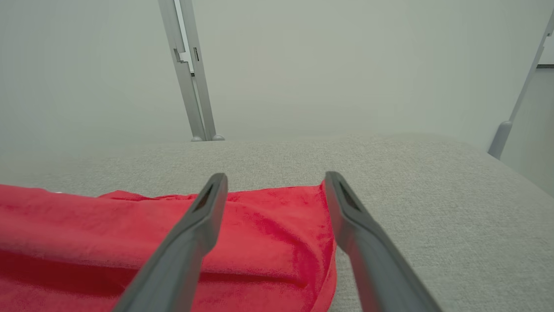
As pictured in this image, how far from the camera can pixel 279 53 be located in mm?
674

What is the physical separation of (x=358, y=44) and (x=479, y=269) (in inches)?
24.04

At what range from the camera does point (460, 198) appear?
29.2cm

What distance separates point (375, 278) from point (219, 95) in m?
0.720

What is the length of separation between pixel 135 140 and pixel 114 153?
39.7cm

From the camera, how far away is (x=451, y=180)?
1.059 ft

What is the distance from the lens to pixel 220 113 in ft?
2.469

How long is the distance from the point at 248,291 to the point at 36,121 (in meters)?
0.956

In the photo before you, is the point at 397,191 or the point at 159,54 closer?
the point at 397,191

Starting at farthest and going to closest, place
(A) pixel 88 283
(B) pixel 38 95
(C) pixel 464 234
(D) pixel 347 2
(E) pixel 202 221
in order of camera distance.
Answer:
(B) pixel 38 95, (D) pixel 347 2, (C) pixel 464 234, (A) pixel 88 283, (E) pixel 202 221

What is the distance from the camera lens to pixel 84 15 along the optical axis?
0.606 m

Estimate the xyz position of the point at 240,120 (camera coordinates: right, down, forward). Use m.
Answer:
(-0.115, -0.112, 0.764)

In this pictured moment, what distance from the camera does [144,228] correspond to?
17.7 centimetres

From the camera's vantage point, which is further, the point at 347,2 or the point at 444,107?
the point at 444,107

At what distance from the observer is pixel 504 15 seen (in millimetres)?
645

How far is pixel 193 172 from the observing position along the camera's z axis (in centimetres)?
35.3

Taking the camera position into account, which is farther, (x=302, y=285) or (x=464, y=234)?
(x=464, y=234)

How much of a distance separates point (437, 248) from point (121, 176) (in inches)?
15.82

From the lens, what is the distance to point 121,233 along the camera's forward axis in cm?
16.9

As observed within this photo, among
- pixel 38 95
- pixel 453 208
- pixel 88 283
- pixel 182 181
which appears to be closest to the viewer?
pixel 88 283

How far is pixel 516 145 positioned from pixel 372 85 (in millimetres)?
590

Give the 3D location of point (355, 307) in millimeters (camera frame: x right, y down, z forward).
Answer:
(60, 116, 186)

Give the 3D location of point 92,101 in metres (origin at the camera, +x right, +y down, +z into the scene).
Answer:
(-0.563, -0.167, 0.714)
